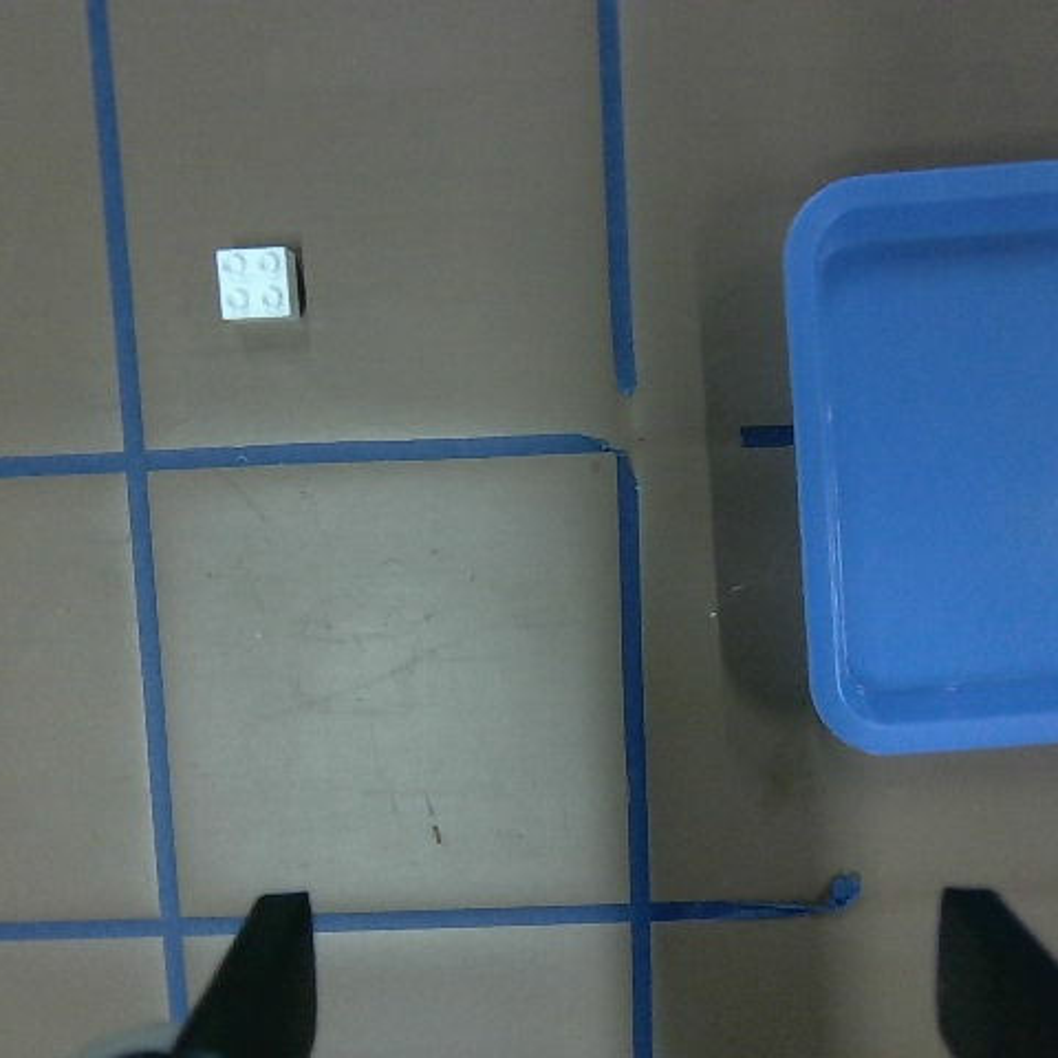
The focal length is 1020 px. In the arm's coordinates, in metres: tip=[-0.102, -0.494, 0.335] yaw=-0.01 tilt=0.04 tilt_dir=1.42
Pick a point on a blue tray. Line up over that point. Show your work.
Blue tray: pixel (1023, 336)
Going straight down, the gripper lands at: (578, 599)
Gap right in the image ≈ 0.218 m
Gap up in the image ≈ 0.125 m
Image right, in the arm's axes = (cos(yaw), sin(yaw)) = (cos(-0.01), sin(-0.01)) = (1.000, -0.010)
Image up, in the arm's axes = (-sin(yaw), cos(yaw)) = (0.010, 1.000)
Move = gap right × image right + gap up × image up = 0.218 × (1.000, -0.010) + 0.125 × (0.010, 1.000) = (0.219, 0.123) m
Target = tip + move = (-0.102, -0.494) + (0.219, 0.123) = (0.117, -0.371) m
Length of the move = √(0.219² + 0.123²) = 0.251 m
Lined up already (within 0.02 m)? 0.251 ≥ 0.02, so no
